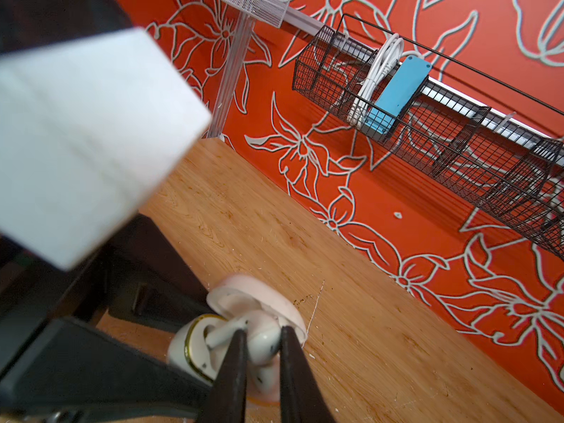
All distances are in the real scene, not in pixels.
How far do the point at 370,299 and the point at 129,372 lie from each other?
0.568 metres

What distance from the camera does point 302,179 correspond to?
75.2 cm

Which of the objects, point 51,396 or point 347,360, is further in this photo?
point 347,360

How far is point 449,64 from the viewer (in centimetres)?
49.7

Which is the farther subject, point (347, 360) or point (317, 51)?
point (317, 51)

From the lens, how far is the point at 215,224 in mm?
511

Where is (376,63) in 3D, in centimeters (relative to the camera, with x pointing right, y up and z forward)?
(18.2, 26.9, 47.1)

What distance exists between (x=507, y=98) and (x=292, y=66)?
47.6cm

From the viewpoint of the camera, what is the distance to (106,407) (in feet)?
0.232

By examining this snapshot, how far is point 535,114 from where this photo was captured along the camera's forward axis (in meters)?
0.470

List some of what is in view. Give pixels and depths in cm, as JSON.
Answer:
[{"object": "white earbud", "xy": [262, 343], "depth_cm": 8.3}]

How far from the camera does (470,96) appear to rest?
0.499 m

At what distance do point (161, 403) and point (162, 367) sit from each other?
11 mm

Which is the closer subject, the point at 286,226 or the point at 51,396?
the point at 51,396

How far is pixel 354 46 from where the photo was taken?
545 mm

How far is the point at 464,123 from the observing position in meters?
0.508

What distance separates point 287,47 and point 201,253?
1.874 ft

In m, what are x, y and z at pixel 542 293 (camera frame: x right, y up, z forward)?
(0.562, -0.165, 0.563)
